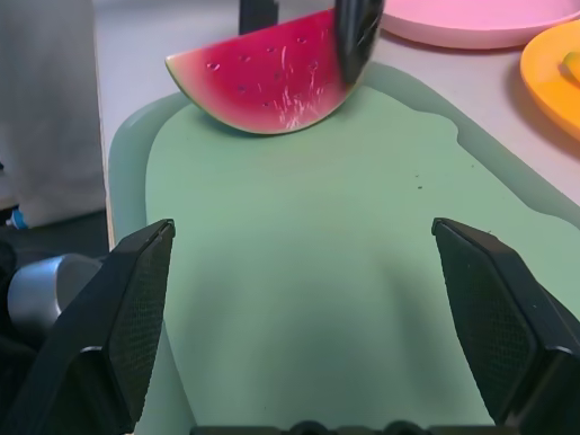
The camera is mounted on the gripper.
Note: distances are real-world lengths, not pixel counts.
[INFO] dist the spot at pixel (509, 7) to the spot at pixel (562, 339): 15.4 inches
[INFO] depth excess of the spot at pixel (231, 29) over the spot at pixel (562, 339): 12.8 inches
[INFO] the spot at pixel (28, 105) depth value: 40.0 inches
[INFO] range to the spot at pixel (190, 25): 16.3 inches
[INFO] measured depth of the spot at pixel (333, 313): 7.3 inches
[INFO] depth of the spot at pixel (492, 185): 9.3 inches
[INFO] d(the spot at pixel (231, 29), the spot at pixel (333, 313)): 12.4 inches
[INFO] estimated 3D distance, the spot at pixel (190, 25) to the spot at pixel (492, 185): 12.4 inches
